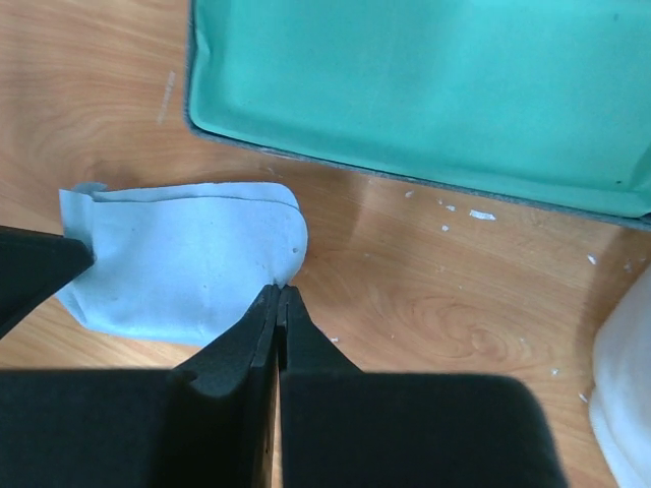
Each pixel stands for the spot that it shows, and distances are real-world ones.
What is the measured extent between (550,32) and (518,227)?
2.44 inches

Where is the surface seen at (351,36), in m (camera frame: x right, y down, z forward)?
(0.009, -0.071, 0.150)

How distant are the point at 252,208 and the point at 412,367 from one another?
9.2 centimetres

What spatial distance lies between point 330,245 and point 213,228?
47 mm

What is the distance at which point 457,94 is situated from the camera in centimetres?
14.7

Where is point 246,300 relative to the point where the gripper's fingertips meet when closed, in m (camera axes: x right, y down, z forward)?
(-0.014, 0.002, 0.011)

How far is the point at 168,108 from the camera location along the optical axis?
17.7 cm

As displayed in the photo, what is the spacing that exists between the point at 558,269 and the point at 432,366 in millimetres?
60

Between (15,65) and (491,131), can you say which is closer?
(491,131)

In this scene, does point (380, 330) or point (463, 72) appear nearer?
point (463, 72)

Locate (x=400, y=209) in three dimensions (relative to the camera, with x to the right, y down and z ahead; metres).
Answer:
(0.028, -0.013, 0.165)

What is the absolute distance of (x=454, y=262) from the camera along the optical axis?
16.6 centimetres

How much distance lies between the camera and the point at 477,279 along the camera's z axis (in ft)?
0.54

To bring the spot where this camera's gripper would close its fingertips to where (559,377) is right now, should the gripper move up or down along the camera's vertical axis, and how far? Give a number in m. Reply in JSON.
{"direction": "down", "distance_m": 0.031}

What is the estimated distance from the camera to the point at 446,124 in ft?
0.49

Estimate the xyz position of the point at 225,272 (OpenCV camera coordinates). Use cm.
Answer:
(-3.8, 1.1, 16.3)

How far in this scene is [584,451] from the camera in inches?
6.85

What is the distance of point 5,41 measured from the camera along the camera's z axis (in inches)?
7.43

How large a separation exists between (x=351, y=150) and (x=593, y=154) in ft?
0.25

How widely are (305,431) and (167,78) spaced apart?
0.18 m

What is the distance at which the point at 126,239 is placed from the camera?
17.8 cm

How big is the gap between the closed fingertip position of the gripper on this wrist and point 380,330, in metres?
0.05

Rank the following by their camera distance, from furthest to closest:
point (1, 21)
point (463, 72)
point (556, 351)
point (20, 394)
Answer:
point (1, 21) > point (556, 351) > point (463, 72) > point (20, 394)

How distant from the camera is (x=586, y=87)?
13.7 centimetres

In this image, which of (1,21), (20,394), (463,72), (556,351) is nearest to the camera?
(20,394)

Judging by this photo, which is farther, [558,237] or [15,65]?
[15,65]

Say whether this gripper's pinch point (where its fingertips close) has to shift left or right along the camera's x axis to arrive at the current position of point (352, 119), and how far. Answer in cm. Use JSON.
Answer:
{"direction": "right", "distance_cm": 2.5}
